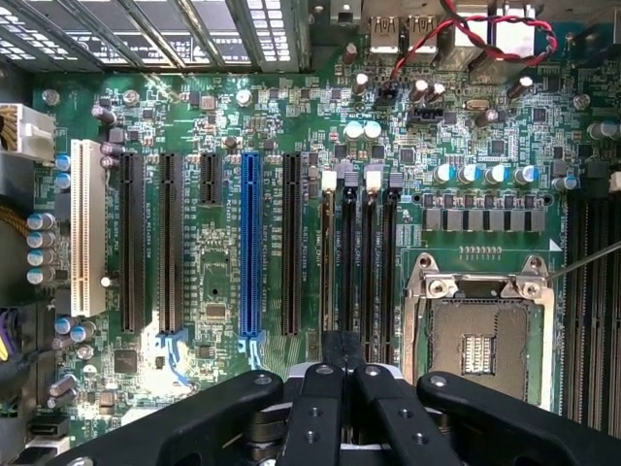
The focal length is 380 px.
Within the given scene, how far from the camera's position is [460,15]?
166 millimetres

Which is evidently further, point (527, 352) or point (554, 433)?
point (527, 352)

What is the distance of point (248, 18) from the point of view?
0.144 meters

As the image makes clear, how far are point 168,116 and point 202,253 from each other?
73 millimetres

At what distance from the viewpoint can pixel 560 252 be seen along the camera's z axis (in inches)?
7.64

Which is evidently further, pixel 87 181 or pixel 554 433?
pixel 87 181

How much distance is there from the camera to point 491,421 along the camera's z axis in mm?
87

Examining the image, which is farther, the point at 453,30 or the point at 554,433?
the point at 453,30

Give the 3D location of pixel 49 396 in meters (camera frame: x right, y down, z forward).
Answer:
(-0.134, 0.082, 0.195)

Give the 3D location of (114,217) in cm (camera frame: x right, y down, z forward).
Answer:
(-10.2, -1.0, 19.9)

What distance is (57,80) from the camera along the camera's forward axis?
0.647 ft

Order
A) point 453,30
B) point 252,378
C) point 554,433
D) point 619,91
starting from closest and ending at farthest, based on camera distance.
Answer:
point 554,433, point 252,378, point 453,30, point 619,91

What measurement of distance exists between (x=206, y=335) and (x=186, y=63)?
140 millimetres

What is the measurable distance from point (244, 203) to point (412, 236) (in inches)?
3.43

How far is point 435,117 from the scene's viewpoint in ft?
0.613

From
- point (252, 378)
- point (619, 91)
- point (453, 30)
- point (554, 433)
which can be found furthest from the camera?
point (619, 91)

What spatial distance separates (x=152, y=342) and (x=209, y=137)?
111 mm

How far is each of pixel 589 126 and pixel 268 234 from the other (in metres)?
0.173

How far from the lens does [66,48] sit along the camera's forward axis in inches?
6.82

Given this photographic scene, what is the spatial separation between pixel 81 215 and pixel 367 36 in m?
0.167

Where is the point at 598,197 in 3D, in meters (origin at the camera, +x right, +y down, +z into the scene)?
(0.140, -0.019, 0.184)

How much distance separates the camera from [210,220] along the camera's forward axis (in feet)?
0.651

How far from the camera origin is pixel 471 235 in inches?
7.66
